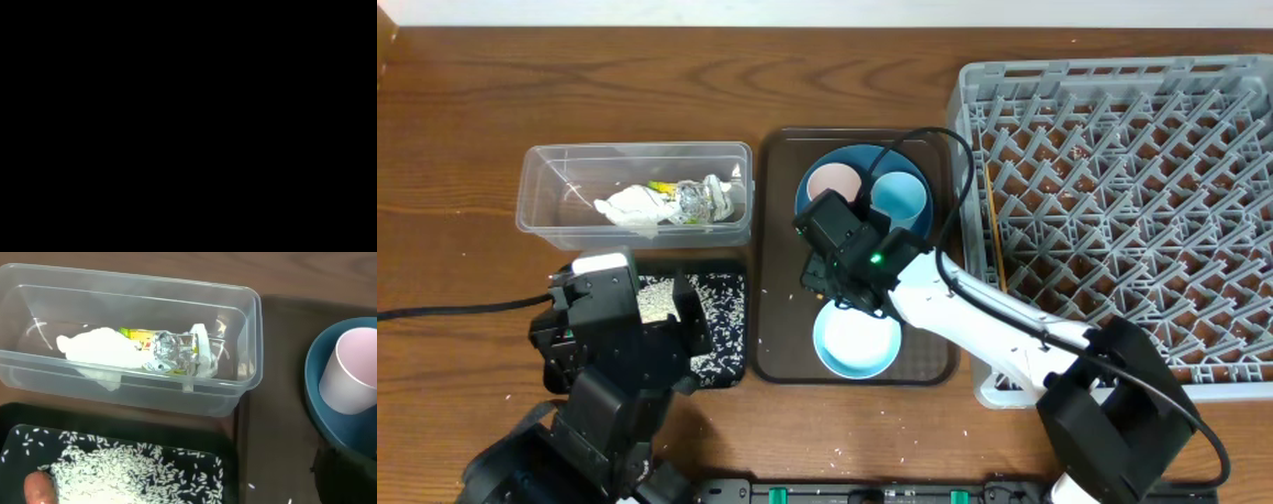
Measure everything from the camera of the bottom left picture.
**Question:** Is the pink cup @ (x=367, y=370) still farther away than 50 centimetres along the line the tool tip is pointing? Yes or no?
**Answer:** No.

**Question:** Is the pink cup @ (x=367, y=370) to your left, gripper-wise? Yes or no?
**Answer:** No.

